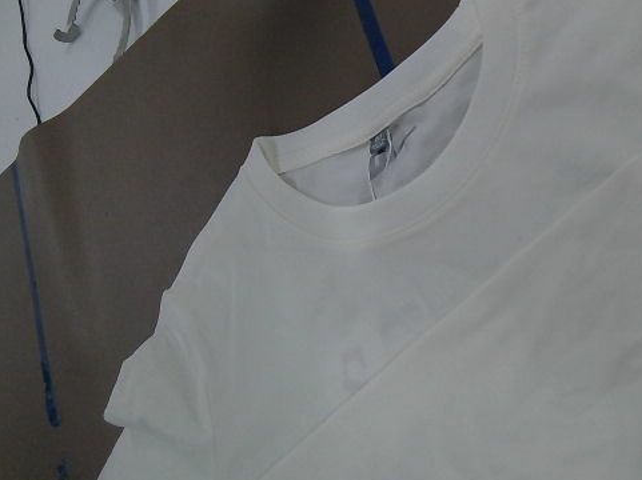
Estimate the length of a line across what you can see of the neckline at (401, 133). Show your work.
Physical span ≈ 17.5 cm
Edges: (286, 219), (520, 46)
Span in pixels = √((520 - 286)² + (219 - 46)²) = 291 px
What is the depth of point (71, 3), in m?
0.721
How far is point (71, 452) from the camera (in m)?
0.499
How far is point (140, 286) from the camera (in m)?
0.467
